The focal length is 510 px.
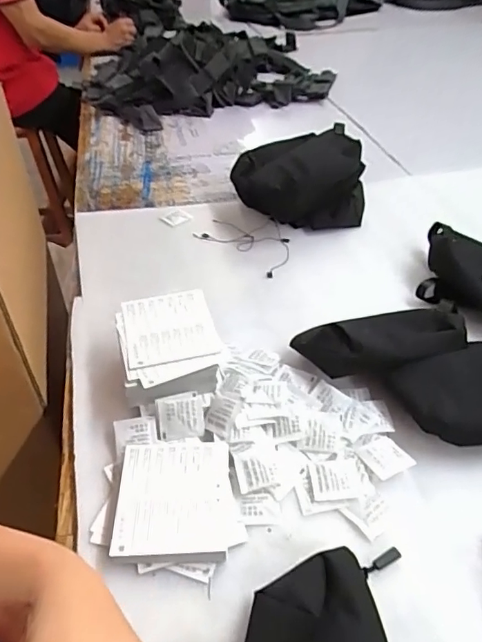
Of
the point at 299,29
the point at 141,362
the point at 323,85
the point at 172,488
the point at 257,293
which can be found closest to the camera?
the point at 172,488

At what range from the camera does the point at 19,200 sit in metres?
0.809

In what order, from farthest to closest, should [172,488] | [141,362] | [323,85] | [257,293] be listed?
[323,85] > [257,293] > [141,362] > [172,488]

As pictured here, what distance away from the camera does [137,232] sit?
80.1 centimetres

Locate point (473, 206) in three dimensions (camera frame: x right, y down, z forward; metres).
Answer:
(0.471, -0.232, 1.025)

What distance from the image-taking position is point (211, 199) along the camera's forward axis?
0.894 metres

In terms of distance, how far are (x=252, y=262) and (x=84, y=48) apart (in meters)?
1.565

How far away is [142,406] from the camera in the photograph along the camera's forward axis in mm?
508

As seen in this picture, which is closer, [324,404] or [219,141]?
[324,404]

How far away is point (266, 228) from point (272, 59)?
1.098 metres

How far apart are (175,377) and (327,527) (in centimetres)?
18.9

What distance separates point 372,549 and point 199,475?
15.4 cm

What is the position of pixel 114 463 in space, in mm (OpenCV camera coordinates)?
(-117, 132, 469)

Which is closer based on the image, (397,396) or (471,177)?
(397,396)

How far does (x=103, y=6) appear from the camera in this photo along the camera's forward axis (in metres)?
2.294

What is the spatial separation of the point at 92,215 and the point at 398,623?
2.345 feet

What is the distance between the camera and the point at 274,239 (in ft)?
2.564

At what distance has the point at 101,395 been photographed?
531 mm

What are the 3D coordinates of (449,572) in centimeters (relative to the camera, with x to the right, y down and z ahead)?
(16.3, 19.7, 39.6)

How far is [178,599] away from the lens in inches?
15.10

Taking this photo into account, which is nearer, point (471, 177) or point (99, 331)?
point (99, 331)

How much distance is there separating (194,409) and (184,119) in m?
0.924

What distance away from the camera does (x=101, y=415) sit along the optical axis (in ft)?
1.654
